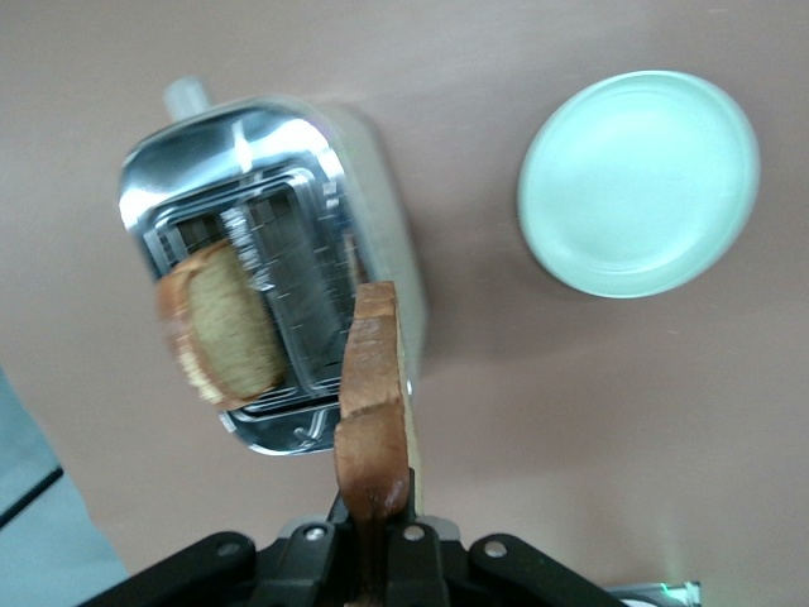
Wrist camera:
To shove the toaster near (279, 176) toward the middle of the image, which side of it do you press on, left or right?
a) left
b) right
a
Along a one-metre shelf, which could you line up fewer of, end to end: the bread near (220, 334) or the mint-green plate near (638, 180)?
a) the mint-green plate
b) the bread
a
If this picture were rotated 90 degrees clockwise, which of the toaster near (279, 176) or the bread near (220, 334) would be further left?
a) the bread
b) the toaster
a
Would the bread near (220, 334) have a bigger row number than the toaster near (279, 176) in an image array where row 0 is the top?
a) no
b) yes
b
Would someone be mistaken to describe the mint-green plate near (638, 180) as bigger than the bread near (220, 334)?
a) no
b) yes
a
